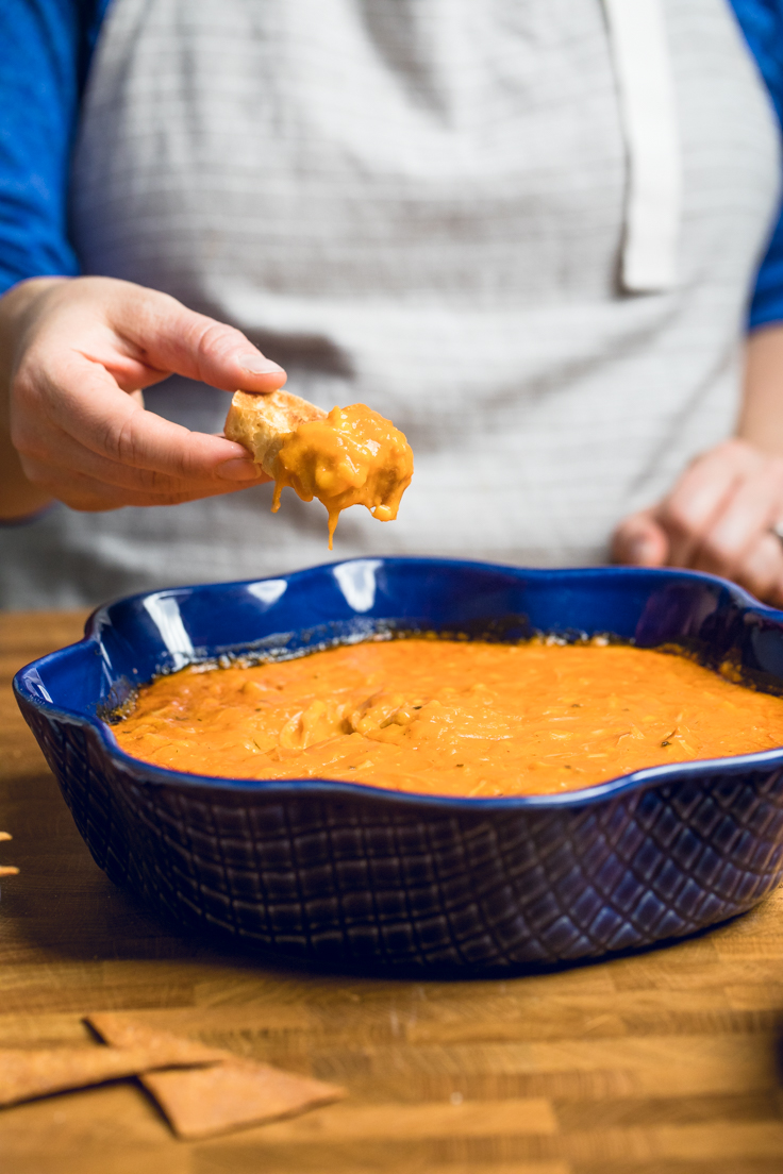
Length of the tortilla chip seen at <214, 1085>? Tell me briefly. It comes to about 75mm.
